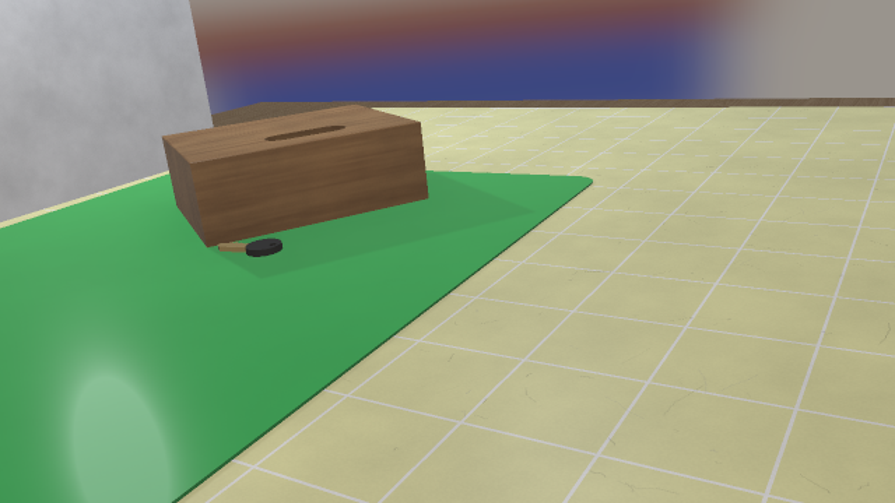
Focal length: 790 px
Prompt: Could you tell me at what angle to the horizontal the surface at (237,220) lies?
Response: ~90°

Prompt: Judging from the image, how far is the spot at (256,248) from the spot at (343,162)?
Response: ~8 centimeters

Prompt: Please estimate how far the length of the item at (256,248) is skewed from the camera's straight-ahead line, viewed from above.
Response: ~60°

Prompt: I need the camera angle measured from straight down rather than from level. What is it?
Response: ~71°

